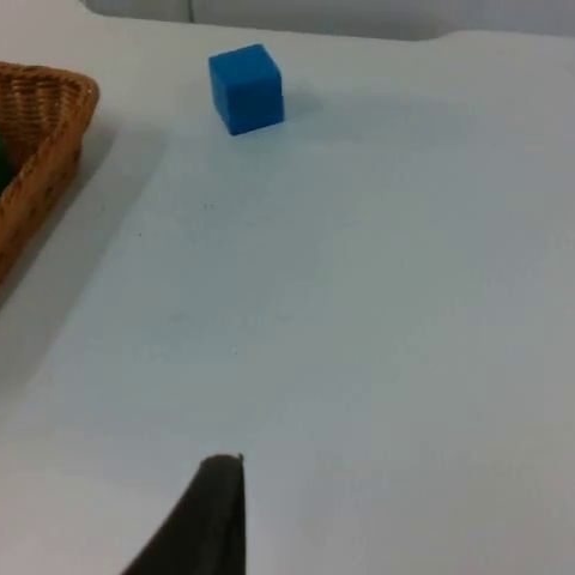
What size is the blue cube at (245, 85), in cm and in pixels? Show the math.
Real span ≈ 6.5 cm
Endpoints: (236, 50), (257, 127)
Apparent span = √((257 − 236)² + (127 − 50)²) = 80 px
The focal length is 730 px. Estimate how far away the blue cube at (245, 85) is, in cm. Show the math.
Depth = focal length × real span ÷ apparent span = 730 × 6.5 ÷ 80 = 59.3 cm
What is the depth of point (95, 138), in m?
0.640
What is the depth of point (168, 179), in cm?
59.9
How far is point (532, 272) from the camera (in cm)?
50.8
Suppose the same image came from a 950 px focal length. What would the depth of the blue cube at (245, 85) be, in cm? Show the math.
Depth = focal length × real span ÷ apparent span = 950 × 6.5 ÷ 80 = 77.2 cm
